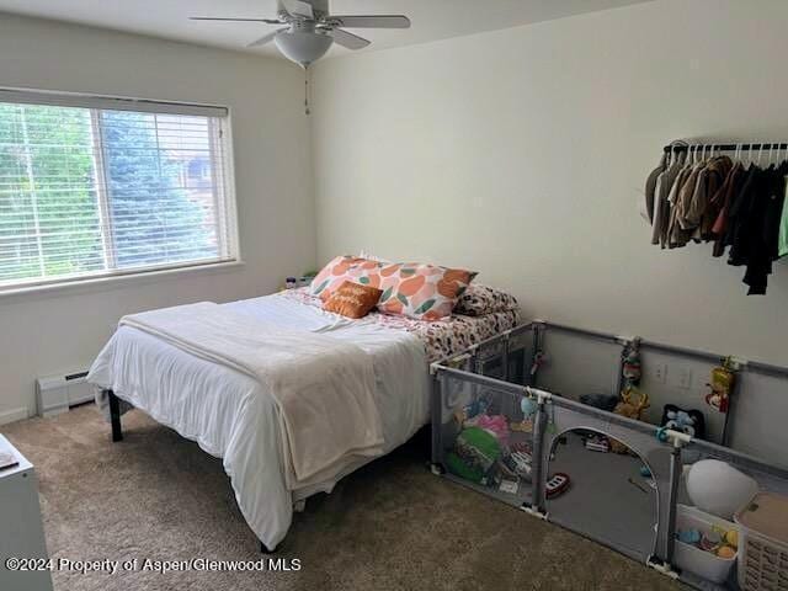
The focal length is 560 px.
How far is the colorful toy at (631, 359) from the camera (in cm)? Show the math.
Endpoints: (631, 338), (631, 386)
Physical size ≈ 27.5 cm
Apparent size = 386 - 338 = 48 px
Distance = focal length × physical size / apparent size = 560 × 27.5 / 48 = 320.8 cm
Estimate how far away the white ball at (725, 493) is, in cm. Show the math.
Endpoints: (687, 467), (748, 504)
Physical size ≈ 26.4 cm
Apparent size = √((748 - 687)² + (504 - 467)²) = 71 px
Distance = focal length × physical size / apparent size = 560 × 26.4 / 71 = 208.2 cm
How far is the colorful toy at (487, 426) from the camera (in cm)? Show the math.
Endpoints: (466, 423), (507, 439)
Physical size ≈ 21.1 cm
Apparent size = √((507 - 466)² + (439 - 423)²) = 44 px
Distance = focal length × physical size / apparent size = 560 × 21.1 / 44 = 268.5 cm
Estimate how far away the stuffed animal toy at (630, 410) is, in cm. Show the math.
Endpoints: (638, 387), (616, 452)
Physical size ≈ 38.3 cm
Apparent size = √((638 - 616)² + (452 - 387)²) = 69 px
Distance = focal length × physical size / apparent size = 560 × 38.3 / 69 = 310.8 cm
